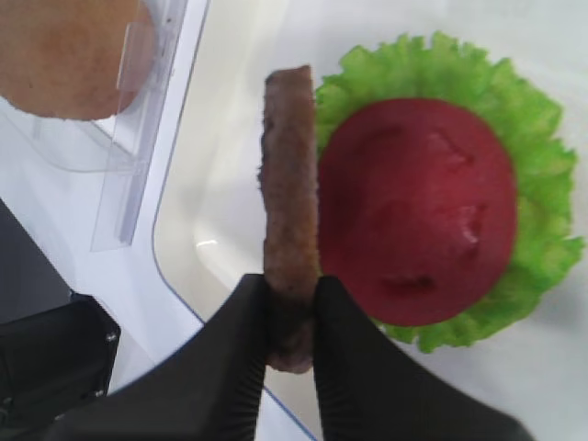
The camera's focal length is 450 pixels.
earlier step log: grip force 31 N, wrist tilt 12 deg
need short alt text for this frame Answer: Black gripper holding a brown piece edge-on beside a red slice on a green leaf.
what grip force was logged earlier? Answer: The logged grip force was 31 N.
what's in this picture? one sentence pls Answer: A dark gripper holds a brown, patty-like piece on edge over a pale surface, next to a red tomato-like slice on a frilly green leaf, with another round brown item in a clear container at top left.
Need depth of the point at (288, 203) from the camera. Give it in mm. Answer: 108
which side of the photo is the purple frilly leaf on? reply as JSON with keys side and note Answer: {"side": "right", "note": "the frilly leaf is green, not purple"}
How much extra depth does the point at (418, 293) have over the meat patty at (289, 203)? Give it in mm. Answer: 54
